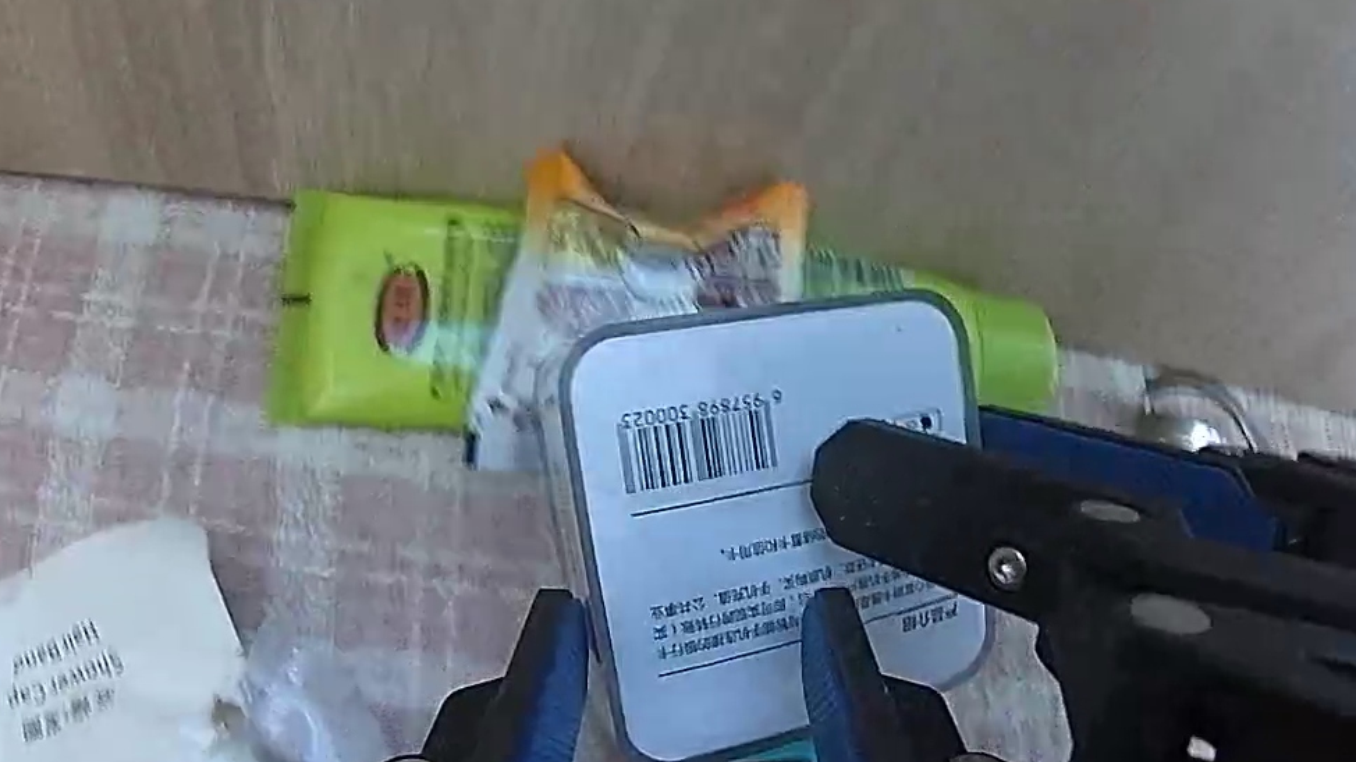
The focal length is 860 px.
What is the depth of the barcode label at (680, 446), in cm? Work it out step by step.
Actual size ~ 2.0 cm
Endpoints: (619, 456), (775, 433)
Size in pixels = sqrt((775 - 619)**2 + (456 - 433)**2) = 158 px
Depth = focal length * actual size / size in pixels = 860 * 2.0 / 158 = 10.9 cm
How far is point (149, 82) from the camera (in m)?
0.12
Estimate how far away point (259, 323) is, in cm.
12.9
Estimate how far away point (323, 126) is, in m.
0.13
